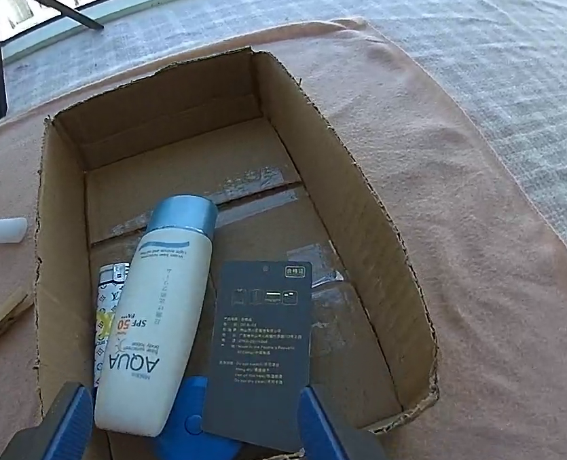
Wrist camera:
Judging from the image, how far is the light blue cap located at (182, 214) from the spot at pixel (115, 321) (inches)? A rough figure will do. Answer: ~3 in.
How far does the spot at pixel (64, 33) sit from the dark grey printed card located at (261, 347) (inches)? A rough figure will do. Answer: ~21 in.
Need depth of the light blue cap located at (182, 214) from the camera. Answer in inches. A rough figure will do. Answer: ~9 in.
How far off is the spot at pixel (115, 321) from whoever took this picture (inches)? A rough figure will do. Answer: ~8 in.
